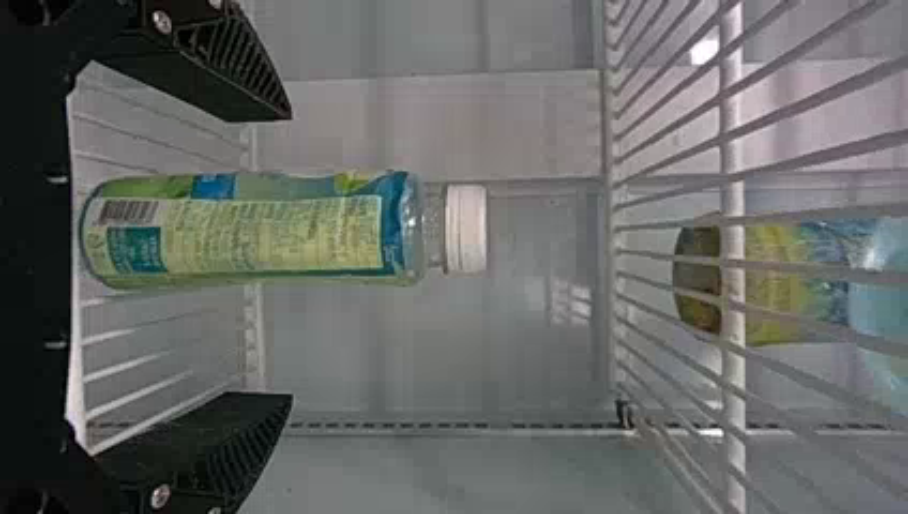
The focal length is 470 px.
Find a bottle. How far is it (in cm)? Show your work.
Pixel: (178, 230)
Endpoints: (281, 175), (283, 278)
Apparent span = √((283 - 281)² + (278 - 175)²) = 103 px
Actual span ≈ 4.7 cm
Distance = focal length · actual span / apparent span = 470 · 4.7 / 103 = 21.4 cm
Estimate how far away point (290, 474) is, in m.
0.29
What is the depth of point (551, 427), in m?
0.34
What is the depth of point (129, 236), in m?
0.20
